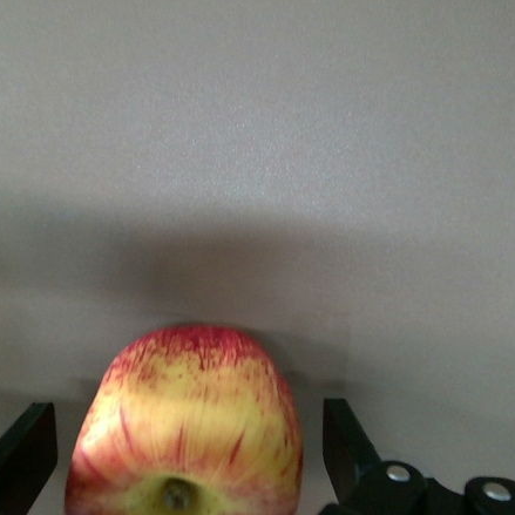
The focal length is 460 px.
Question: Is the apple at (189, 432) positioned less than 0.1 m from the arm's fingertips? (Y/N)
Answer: Y

